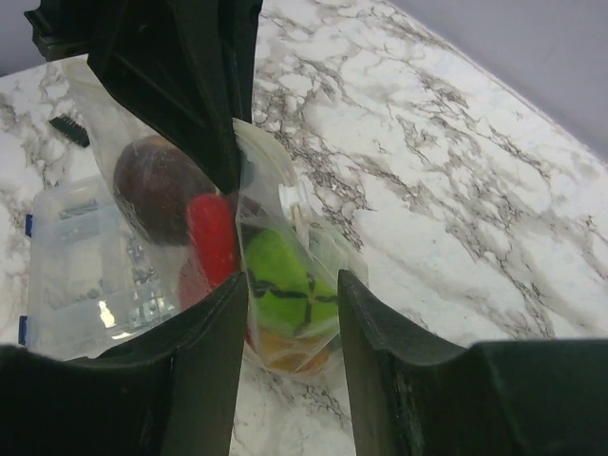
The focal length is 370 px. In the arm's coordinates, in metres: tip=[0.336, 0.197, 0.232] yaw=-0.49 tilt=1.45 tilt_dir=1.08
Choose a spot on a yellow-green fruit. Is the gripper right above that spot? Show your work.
Yellow-green fruit: pixel (294, 301)
Where the gripper would land: (298, 353)
Offset right in the image ≈ -0.001 m
Offset up in the image ≈ 0.017 m
Image right, in the arm's axes = (cos(yaw), sin(yaw)) = (cos(-0.49), sin(-0.49)) = (0.882, -0.471)
Image up, in the arm's axes = (-sin(yaw), cos(yaw)) = (0.471, 0.882)
Move = offset right · image right + offset up · image up = -0.001 · (0.882, -0.471) + 0.017 · (0.471, 0.882) = (0.007, 0.015) m
Goal = tip + move = (0.336, 0.197) + (0.007, 0.015) = (0.343, 0.212) m
Distance to move = √(0.007² + 0.015²) = 0.017 m
Lined up (within 0.02 m)? 0.017 < 0.02, so yes
